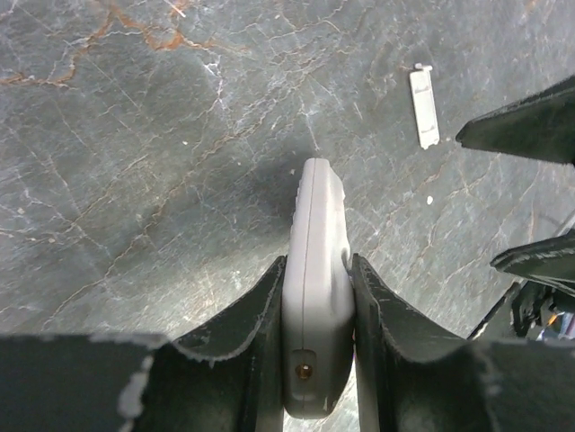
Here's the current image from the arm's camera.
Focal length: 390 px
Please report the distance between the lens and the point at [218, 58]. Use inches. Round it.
8in.
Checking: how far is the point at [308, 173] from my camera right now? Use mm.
180mm.
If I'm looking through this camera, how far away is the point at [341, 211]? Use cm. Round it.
16cm.
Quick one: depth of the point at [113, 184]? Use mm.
171mm.
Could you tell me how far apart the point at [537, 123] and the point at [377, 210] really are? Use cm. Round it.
12cm.
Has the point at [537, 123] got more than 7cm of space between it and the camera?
Yes.
